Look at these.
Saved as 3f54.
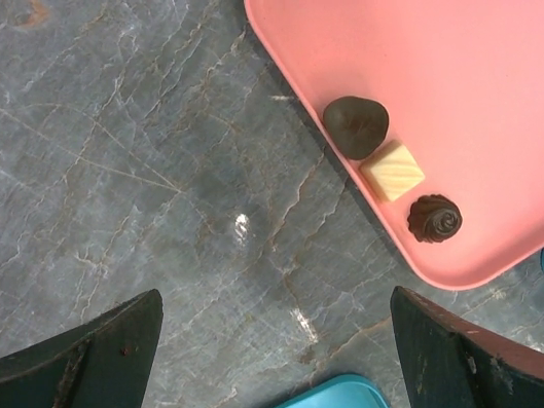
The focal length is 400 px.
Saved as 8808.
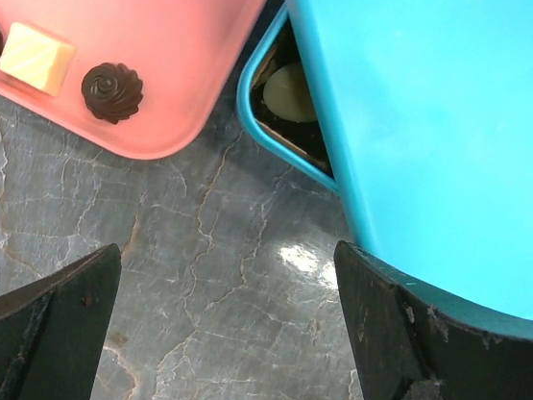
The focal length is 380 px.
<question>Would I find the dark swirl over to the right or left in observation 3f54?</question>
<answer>Right.</answer>
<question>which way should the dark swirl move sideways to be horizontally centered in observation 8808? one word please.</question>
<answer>Right.</answer>
